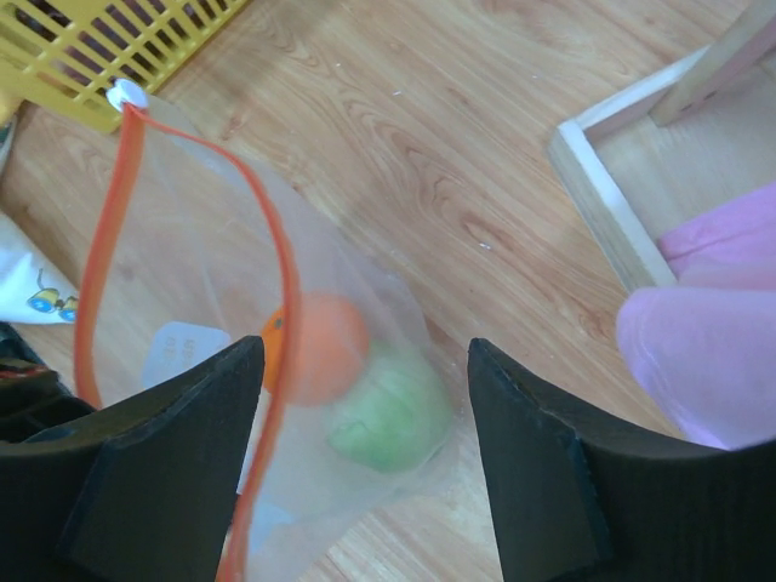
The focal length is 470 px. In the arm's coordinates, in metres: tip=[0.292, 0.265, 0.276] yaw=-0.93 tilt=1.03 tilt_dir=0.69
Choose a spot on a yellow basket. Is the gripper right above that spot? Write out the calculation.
Yellow basket: at (66, 49)
Going straight down, the gripper lands at: (402, 359)
Error right in the picture ≈ -0.250 m
Error up in the picture ≈ 0.233 m
Picture right, in the arm's axes = (cos(yaw), sin(yaw)) = (cos(-0.93), sin(-0.93)) = (0.598, -0.802)
Picture up, in the arm's axes = (-sin(yaw), cos(yaw)) = (0.802, 0.598)
Move = error right * picture right + error up * picture up = -0.250 * (0.598, -0.802) + 0.233 * (0.802, 0.598) = (0.037, 0.340) m
Target = tip + move = (0.292, 0.265) + (0.037, 0.340) = (0.329, 0.605) m
Length of the move = sqrt(0.037^2 + 0.340^2) = 0.342 m
Lined up (within 0.02 m)? 0.342 >= 0.02, so no
